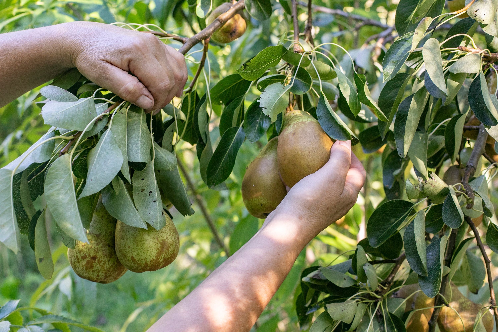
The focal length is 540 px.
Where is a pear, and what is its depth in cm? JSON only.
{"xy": [98, 250], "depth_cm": 52.5}
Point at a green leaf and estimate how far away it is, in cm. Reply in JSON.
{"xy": [63, 198], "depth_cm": 44.1}
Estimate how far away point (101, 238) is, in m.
0.53
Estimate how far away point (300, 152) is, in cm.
52.4
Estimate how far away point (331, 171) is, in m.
0.51
